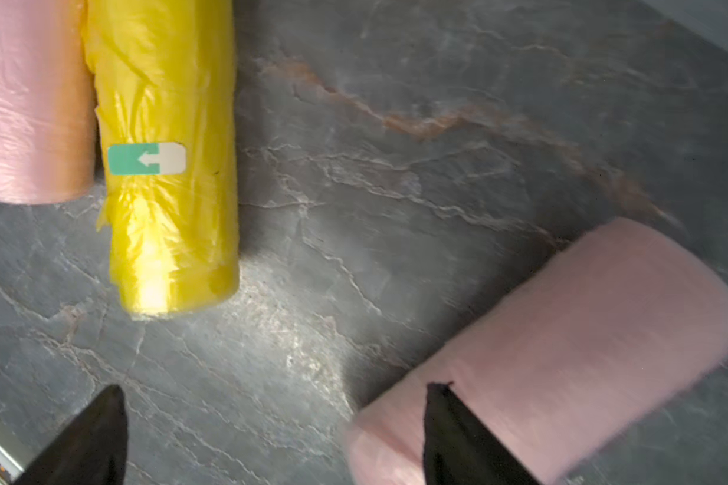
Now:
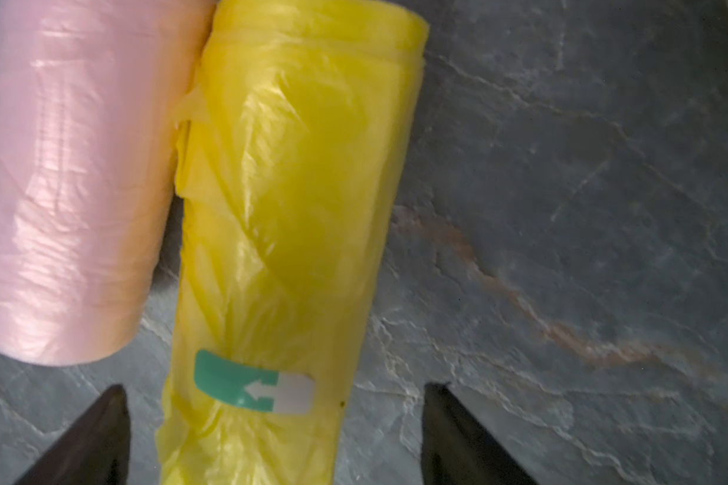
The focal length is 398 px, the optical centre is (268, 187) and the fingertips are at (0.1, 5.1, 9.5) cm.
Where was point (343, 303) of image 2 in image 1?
[194, 90]
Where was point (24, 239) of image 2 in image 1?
out of view
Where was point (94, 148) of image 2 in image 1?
[21, 33]
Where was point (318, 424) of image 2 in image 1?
[197, 182]
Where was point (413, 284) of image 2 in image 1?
[283, 114]
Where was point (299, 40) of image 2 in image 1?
out of view
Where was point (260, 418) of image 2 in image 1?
[153, 179]
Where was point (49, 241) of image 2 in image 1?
[3, 102]
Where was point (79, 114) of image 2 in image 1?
[6, 11]
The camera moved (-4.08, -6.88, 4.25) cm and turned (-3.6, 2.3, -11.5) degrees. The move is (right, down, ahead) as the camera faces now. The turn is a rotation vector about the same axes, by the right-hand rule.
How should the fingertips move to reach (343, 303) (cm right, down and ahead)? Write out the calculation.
Same point in image 1: (194, 90)
Lens distortion: small
Corrected for the turn = (194, 90) rotated by (3.6, -2.3, 11.5) degrees = (200, 48)
Shift in y = 48 - 303 = -255 px
Pixels from centre = 48 - 187 = -139 px
Depth = (focal length · move down - pixels from centre · move ahead) / shift = (398 · (-6.88) - (-139) · 4.25) / (-255) = (-2738.24 - (-590.75)) / (-255) = -2147.49 / (-255) = 8.4 cm
Right of the camera ≈ 1.6 cm
Down from the camera ≈ 2.3 cm
Offset = (right, down, depth) - fingertips = (1.6, 2.3, 8.4) - (0.1, 5.1, 9.5) = (1.5, -2.8, -1.1) cm
Between the fingers? no
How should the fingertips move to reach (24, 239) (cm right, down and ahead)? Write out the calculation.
Same point in image 1: out of view, so can't triangulate
Estimated depth ≈ 9.6 cm
Right of the camera = (x - centre x) · depth / focal length = (24 - 268) · 9.6 / 398 = -5.9 cm
Down from the camera = (y - centre y) · depth / focal length = (239 - 187) · 9.6 / 398 = 1.3 cm
Offset = (right, down, depth) - fingertips = (-5.9, 1.3, 9.6) - (0.1, 5.1, 9.5) = (-6.0, -3.8, 0.1) cm
Between the fingers? no
